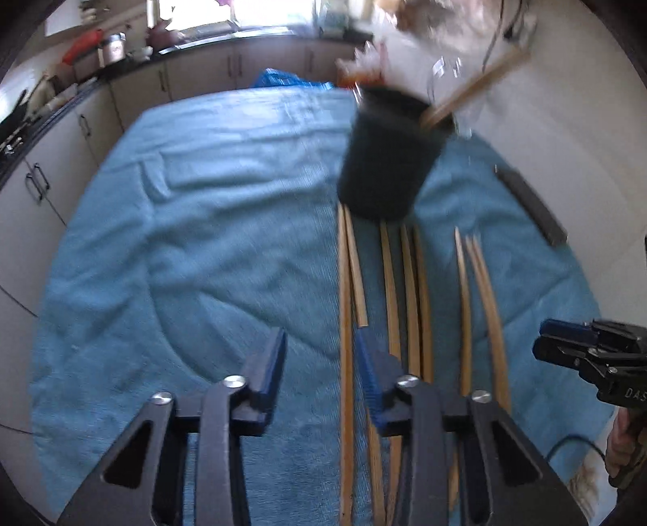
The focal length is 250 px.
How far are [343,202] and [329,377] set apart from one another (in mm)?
148

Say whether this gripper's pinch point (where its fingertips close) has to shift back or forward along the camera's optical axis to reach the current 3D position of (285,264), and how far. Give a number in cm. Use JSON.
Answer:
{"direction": "forward", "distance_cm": 4.9}

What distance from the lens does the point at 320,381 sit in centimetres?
13.8

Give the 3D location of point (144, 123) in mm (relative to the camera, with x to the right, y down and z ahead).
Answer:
(-319, -262, 302)

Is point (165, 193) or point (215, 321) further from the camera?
point (165, 193)

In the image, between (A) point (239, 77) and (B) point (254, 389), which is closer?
(B) point (254, 389)

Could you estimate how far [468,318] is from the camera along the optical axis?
168mm

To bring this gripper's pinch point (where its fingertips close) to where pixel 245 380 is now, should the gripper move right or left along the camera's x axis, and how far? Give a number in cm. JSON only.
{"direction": "left", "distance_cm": 2.6}

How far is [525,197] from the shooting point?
29.0cm

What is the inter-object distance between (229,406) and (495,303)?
0.218m

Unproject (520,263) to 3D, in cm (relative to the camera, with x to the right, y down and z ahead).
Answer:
(22.5, -0.8, 21.6)

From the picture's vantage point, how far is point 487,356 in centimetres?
15.4

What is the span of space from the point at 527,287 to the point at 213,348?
29.4 cm

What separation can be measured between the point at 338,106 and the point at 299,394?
0.424 metres

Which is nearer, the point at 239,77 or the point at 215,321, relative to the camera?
the point at 215,321

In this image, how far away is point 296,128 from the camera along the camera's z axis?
0.296m

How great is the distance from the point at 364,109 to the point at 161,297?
19.4 cm

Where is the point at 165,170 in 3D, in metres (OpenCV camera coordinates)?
(-0.178, -0.113, 0.227)

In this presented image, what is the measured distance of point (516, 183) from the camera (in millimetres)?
309

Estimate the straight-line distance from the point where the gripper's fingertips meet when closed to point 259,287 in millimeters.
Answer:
60

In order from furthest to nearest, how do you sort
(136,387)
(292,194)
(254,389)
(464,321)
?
(292,194) > (464,321) > (136,387) > (254,389)

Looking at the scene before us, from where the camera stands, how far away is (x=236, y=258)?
17.6 cm

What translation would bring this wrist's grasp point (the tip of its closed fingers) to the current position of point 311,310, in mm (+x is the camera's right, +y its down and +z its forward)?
(-7, -8, 32)

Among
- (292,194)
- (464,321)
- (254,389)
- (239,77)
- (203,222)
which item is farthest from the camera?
(239,77)

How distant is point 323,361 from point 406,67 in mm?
1130

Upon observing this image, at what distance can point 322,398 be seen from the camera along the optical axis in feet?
0.433

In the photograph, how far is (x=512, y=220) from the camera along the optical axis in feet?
0.844
